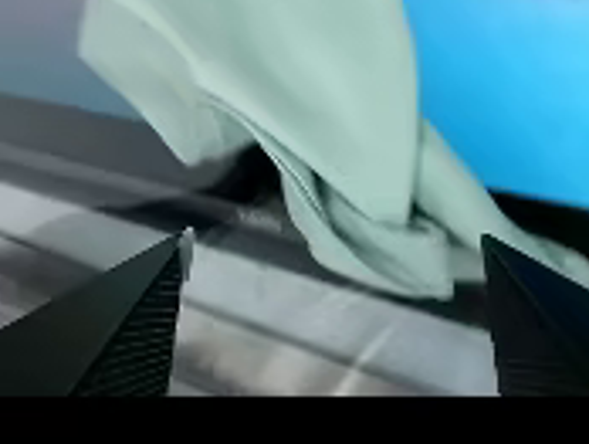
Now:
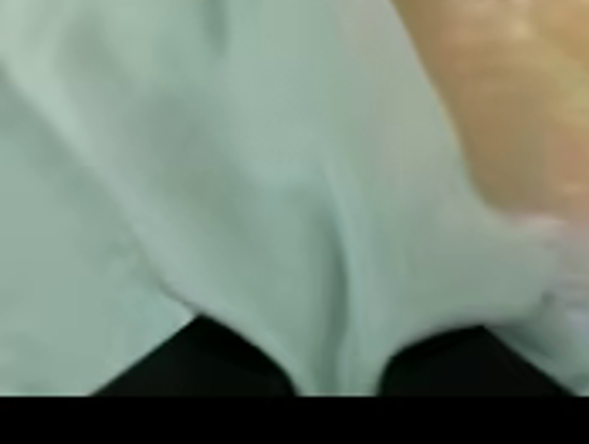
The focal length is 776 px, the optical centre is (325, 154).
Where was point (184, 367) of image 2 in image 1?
moved
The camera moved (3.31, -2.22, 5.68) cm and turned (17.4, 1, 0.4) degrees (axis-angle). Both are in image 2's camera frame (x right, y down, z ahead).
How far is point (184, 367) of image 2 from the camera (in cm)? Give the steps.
In image 1: it moved, so can't triangulate
Estimated depth ~ 14.3 cm
